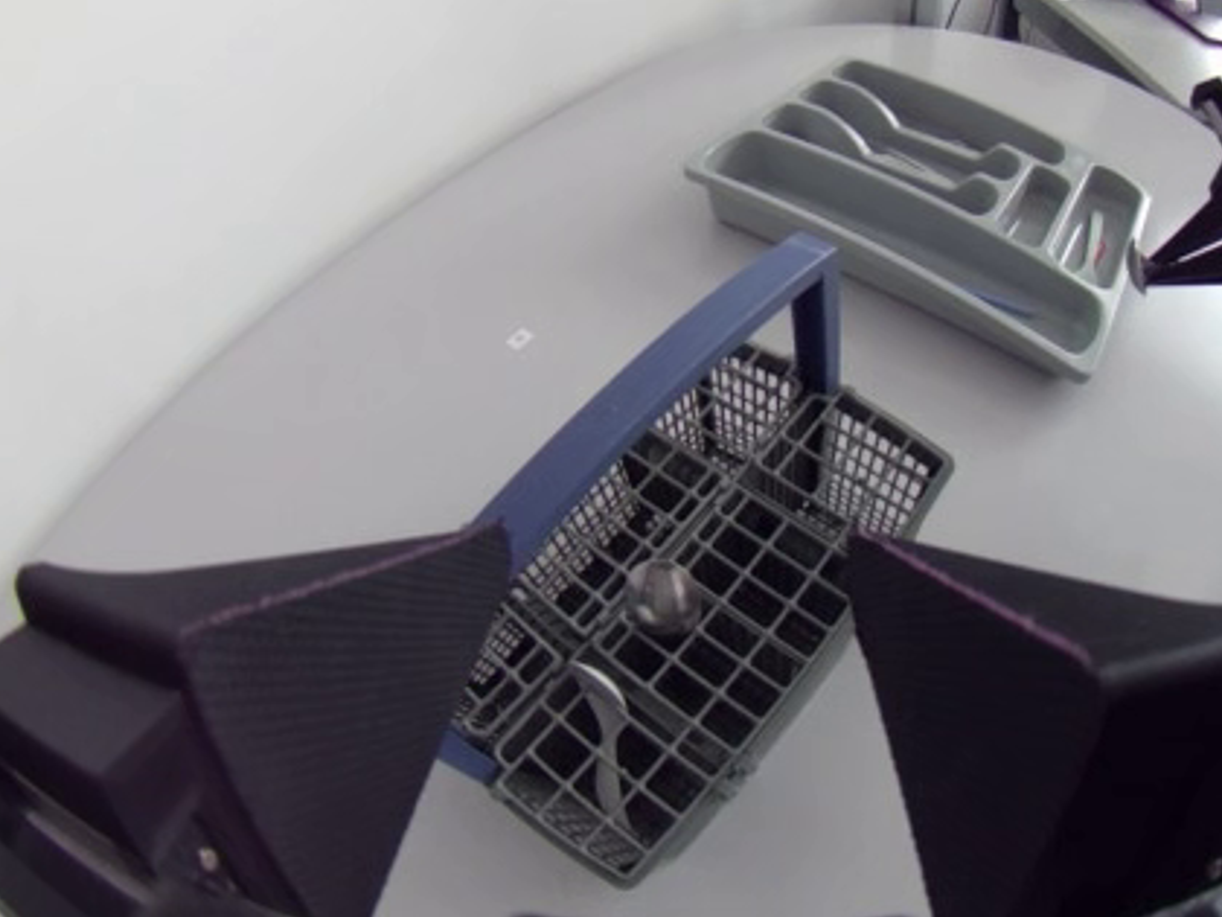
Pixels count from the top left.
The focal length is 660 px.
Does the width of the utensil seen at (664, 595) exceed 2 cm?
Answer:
Yes.
